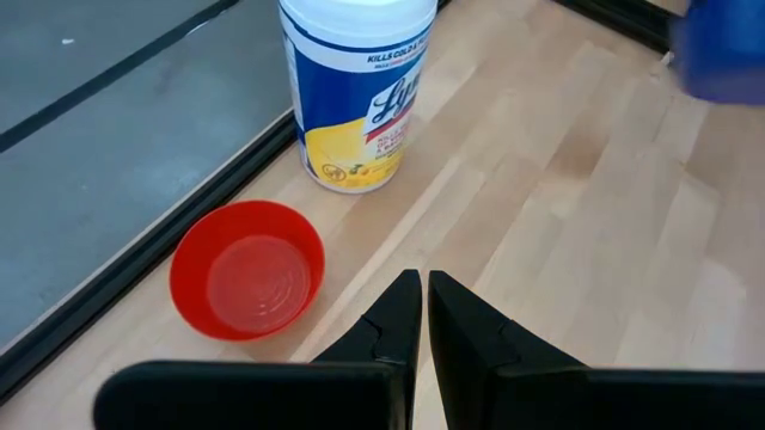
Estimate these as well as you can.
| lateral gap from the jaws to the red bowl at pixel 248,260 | left by 5.4 inches |
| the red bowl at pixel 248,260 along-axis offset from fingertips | 8.8 inches |
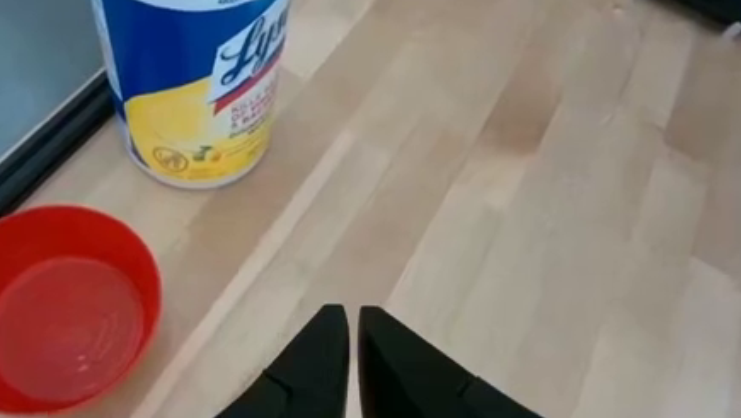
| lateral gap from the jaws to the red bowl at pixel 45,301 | left by 6.6 inches |
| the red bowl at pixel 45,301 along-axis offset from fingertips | 8.2 inches |
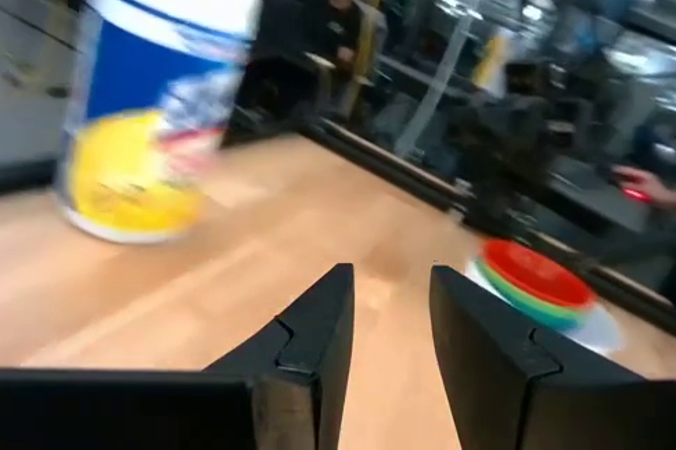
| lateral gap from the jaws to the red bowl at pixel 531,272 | right by 6.6 inches |
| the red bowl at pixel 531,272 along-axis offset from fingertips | 11.5 inches |
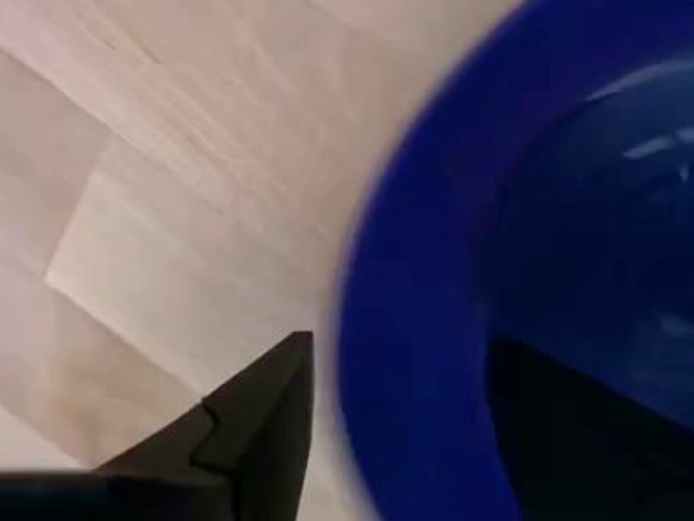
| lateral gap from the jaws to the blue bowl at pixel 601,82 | right by 1.4 inches |
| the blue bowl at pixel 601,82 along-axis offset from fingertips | 0.6 inches |
